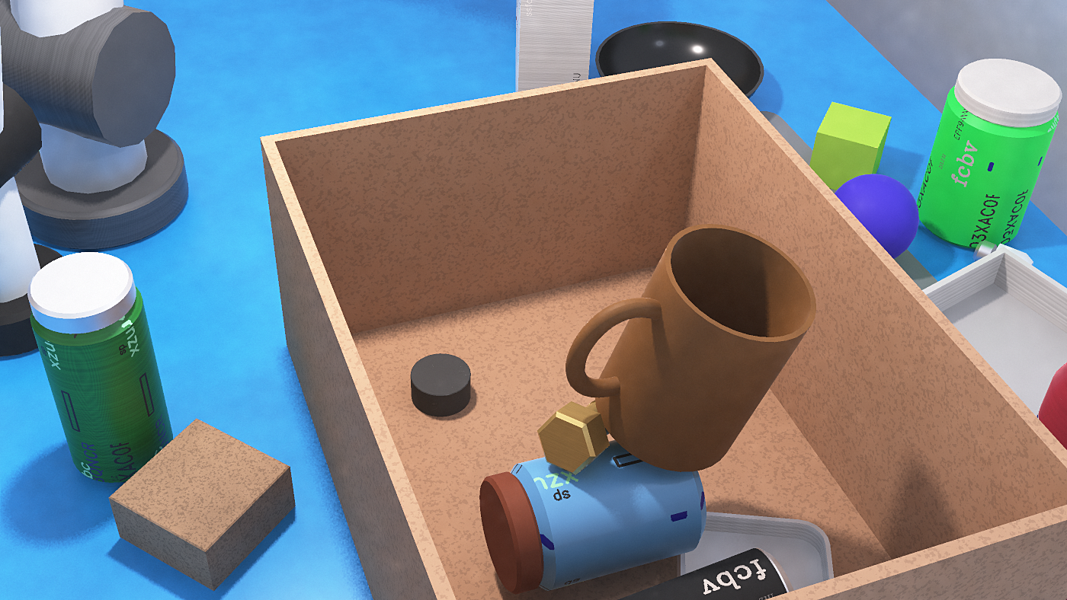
For this photo, is the bolt at pixel (574, 437) or the ball at pixel (882, 209) closer to the camera?
bolt
How far do you reckon the ball at pixel (882, 209) is from the mug at pixel (689, 359)? Measure in mm. Number only.
350
what depth is the jar at pixel (100, 364) at
Measure in mm. Number only.
710
From this vantage point, how far off is the mug at pixel (689, 359)? Measure in mm. Number only.
625
At what distance from the camera does the surface at (1018, 179) appear? Measure in mm. Number only.
932
How far do you reckon the bolt at pixel (574, 437) is from the surface at (992, 234)? Measure in mm. Number only.
456
Is the surface at (488, 7) or is the surface at (413, 588) the farther one from the camera?
surface at (488, 7)
